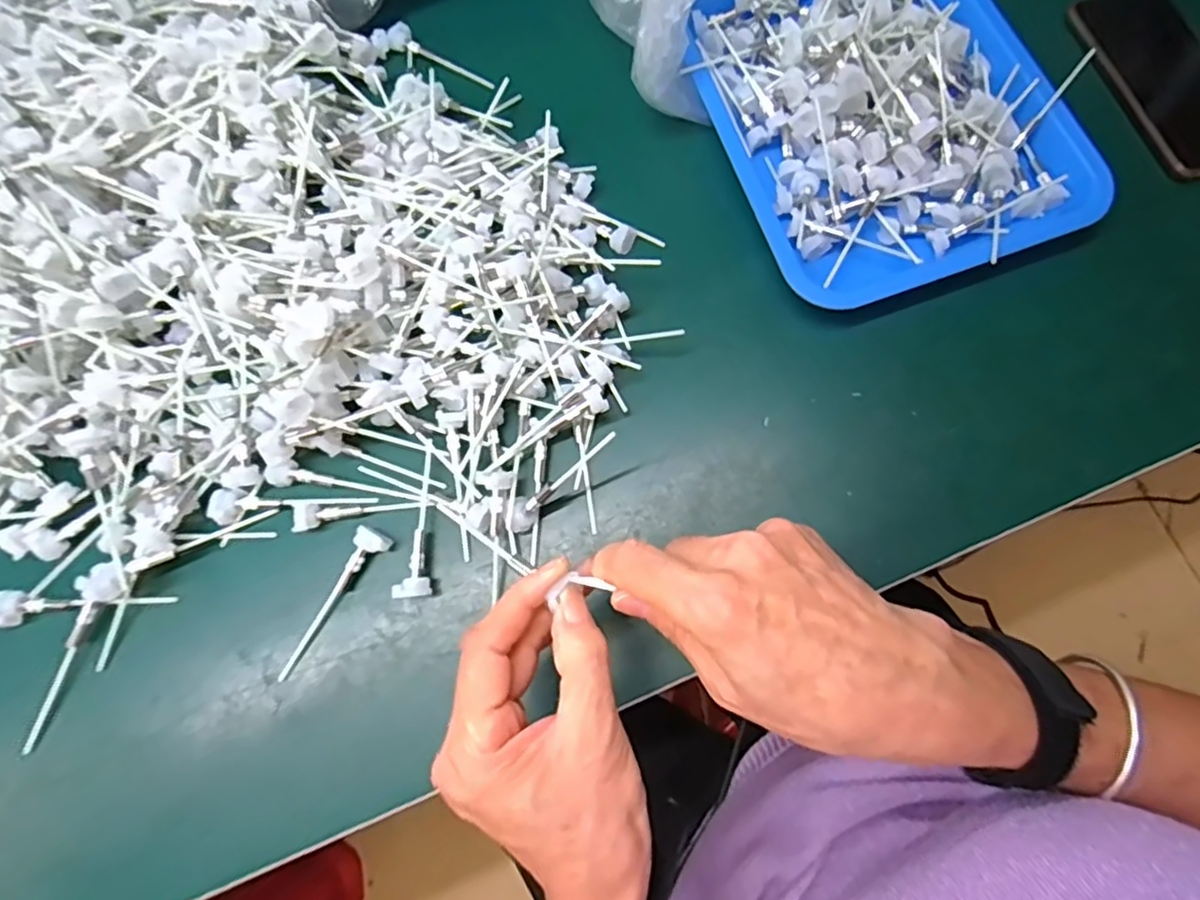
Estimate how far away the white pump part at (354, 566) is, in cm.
34.6
